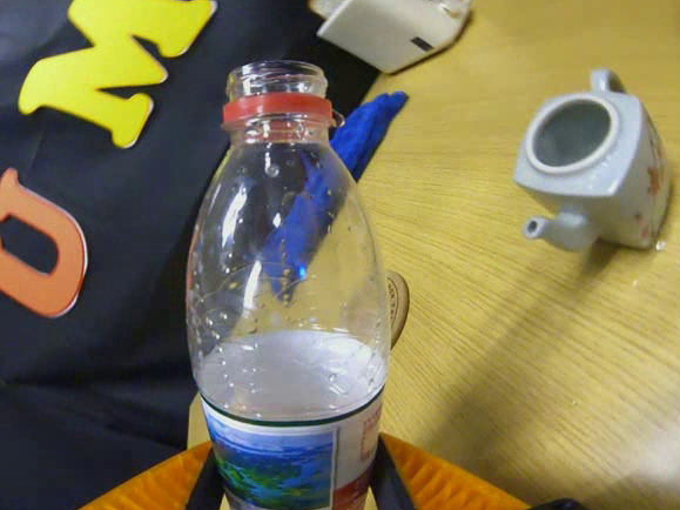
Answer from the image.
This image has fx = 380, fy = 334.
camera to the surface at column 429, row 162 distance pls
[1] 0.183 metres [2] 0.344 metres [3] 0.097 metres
2
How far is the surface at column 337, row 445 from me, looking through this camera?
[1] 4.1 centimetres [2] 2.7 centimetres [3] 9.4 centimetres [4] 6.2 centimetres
3
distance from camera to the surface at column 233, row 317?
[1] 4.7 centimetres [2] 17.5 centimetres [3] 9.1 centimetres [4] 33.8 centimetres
3
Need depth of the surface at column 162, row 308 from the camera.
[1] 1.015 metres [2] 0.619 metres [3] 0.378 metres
2
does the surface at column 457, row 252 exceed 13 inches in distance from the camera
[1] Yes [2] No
2
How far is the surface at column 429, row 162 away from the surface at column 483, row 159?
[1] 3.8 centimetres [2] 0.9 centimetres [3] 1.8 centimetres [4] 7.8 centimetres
4
